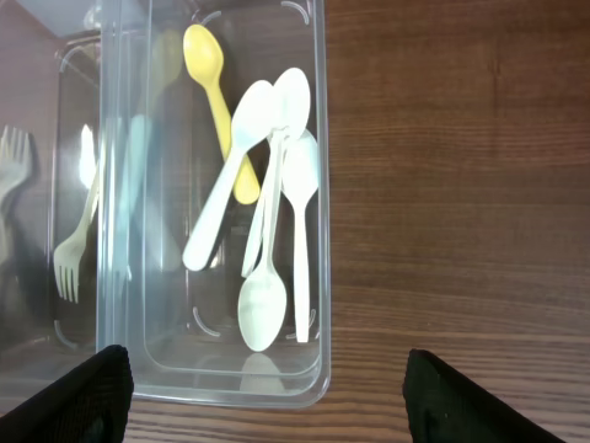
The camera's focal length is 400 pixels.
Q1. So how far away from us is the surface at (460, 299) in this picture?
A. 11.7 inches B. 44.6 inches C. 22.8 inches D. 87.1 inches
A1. A

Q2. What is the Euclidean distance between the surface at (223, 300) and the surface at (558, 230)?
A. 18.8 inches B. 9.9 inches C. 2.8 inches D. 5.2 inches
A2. B

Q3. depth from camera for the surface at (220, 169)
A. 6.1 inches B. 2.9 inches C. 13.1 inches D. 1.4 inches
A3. C

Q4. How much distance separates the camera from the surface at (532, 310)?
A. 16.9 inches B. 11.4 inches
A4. B

